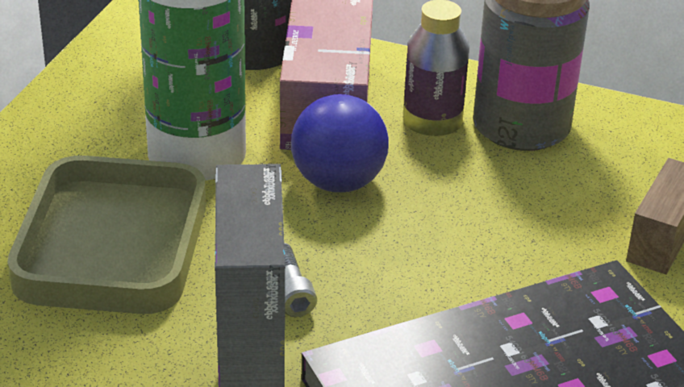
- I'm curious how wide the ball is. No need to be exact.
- That'd be about 3 in.
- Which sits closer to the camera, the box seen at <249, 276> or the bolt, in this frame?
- Closer: the box
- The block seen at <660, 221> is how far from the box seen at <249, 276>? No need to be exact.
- Straight line: 14 in.
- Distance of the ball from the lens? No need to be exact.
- It's about 41 in away.
